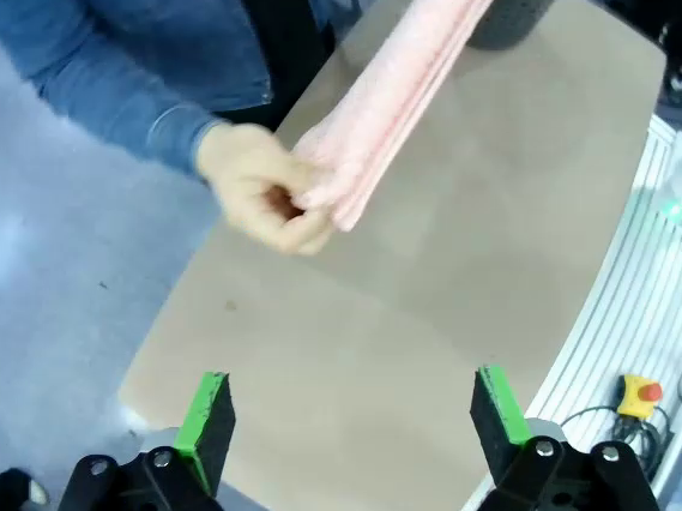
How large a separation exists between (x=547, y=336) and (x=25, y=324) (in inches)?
81.08

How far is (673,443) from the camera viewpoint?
67.5 centimetres

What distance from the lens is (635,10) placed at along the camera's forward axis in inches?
64.42

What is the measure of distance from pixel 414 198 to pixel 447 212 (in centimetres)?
6.0

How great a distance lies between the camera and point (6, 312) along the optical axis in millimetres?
1649

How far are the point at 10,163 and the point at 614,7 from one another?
10.637ft

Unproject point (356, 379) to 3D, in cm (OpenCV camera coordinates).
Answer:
(2.4, 19.3, 65.8)

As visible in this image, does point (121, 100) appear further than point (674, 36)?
No

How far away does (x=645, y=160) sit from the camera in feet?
2.689

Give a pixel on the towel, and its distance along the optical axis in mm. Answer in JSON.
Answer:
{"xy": [392, 97], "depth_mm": 369}

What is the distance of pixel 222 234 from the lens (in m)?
0.711

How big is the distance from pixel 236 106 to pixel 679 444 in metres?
1.102

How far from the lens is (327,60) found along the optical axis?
29.68 inches

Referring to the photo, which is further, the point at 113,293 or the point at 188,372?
the point at 113,293

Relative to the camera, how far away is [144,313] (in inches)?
63.20

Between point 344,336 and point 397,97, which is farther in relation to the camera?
point 344,336

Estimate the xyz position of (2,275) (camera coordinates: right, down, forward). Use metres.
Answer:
(-1.661, 0.093, 1.682)

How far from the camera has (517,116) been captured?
0.710 metres
